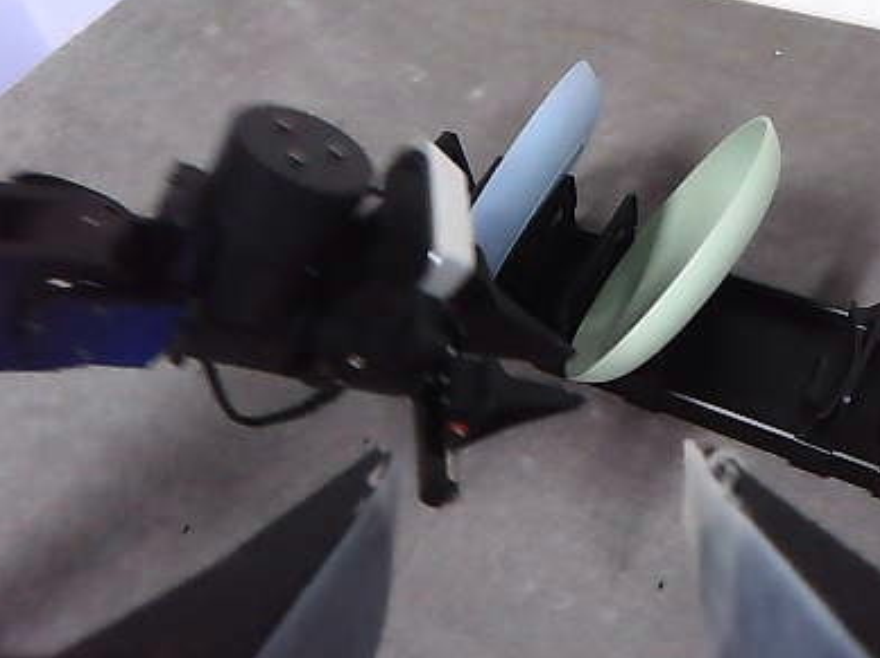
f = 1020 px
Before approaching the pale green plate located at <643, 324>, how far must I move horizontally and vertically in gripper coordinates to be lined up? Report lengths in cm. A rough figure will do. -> 5 right and 15 down
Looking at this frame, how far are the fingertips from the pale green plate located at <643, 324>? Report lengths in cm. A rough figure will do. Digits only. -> 41
